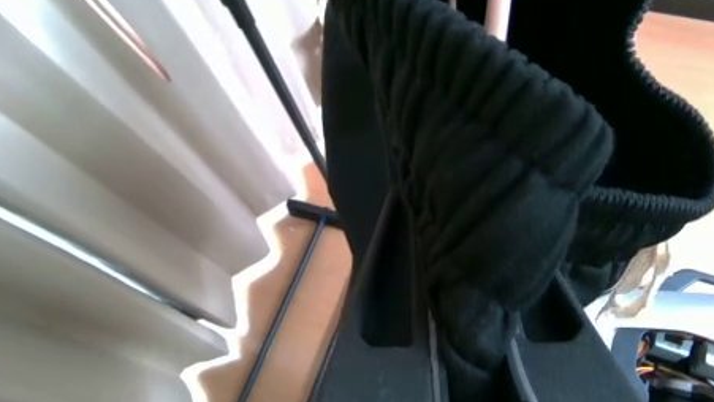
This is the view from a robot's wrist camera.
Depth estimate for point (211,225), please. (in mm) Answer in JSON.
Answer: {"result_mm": 1190}
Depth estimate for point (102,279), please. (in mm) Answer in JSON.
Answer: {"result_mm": 912}
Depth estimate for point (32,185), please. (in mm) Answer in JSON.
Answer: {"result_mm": 761}
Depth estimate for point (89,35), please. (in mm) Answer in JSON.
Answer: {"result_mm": 844}
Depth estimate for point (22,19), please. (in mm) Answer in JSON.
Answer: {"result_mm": 695}
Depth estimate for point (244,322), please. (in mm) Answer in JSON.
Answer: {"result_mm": 1372}
